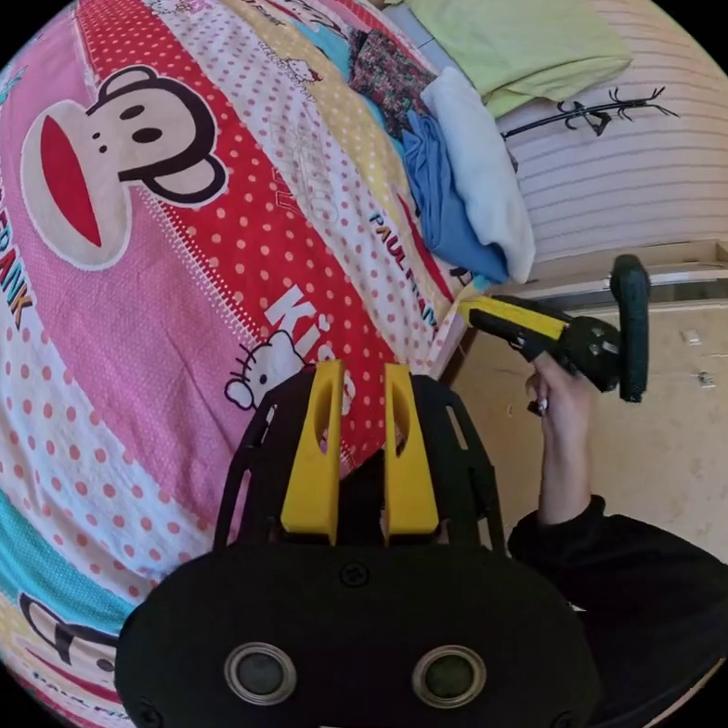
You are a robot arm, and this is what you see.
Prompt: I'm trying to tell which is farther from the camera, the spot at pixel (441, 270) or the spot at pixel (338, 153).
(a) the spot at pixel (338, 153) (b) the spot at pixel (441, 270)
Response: b

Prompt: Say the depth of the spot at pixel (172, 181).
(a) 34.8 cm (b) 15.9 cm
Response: b

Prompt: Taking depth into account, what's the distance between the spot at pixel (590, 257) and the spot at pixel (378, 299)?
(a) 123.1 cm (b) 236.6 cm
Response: b

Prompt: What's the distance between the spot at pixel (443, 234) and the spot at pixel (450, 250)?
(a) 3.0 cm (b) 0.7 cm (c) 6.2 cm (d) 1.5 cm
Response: a

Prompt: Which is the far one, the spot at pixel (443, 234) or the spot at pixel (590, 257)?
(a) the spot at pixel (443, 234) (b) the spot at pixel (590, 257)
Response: b

